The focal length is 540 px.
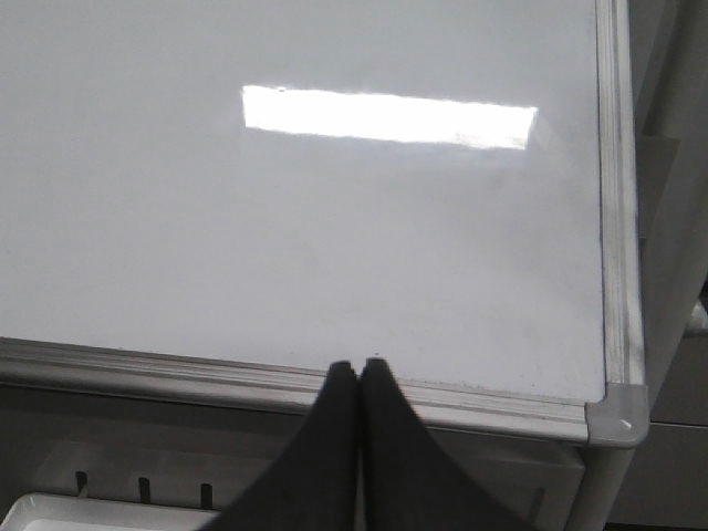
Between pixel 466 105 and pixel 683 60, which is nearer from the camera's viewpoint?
pixel 683 60

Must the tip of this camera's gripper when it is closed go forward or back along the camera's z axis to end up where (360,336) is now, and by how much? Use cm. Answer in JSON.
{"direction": "forward", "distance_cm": 15.9}

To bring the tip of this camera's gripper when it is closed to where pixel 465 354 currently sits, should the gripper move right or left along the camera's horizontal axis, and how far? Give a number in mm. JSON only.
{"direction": "right", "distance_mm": 54}

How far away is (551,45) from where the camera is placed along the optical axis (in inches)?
12.82

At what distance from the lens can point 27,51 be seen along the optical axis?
307mm

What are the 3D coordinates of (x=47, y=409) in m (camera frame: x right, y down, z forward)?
(-0.163, 0.081, 0.286)

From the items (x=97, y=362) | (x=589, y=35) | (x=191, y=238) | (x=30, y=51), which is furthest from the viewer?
(x=589, y=35)

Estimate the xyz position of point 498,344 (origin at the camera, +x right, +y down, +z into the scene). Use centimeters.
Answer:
(7.2, 4.7, 27.9)

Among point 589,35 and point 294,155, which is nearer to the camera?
point 294,155

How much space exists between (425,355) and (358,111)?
0.465 feet

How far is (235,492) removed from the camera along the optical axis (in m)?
0.357

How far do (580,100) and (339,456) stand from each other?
0.298 m

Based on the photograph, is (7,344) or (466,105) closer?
(7,344)

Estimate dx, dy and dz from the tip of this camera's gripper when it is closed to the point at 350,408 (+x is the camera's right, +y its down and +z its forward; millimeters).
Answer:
(-2, -6, -26)

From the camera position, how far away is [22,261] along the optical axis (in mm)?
277

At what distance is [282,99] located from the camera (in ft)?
1.013

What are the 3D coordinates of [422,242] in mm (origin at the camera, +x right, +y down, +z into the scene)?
(34, -6, 291)

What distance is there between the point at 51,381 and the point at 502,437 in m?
0.218

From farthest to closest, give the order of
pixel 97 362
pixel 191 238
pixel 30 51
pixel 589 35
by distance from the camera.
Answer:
pixel 589 35
pixel 30 51
pixel 191 238
pixel 97 362

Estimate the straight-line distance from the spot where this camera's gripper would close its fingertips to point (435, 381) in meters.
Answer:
0.163

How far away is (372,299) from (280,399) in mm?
68

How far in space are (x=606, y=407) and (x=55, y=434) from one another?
0.294 meters

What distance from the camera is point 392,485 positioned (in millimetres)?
70

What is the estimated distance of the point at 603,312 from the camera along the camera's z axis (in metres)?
0.283

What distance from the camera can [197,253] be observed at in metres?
0.283

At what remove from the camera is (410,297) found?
0.929 feet
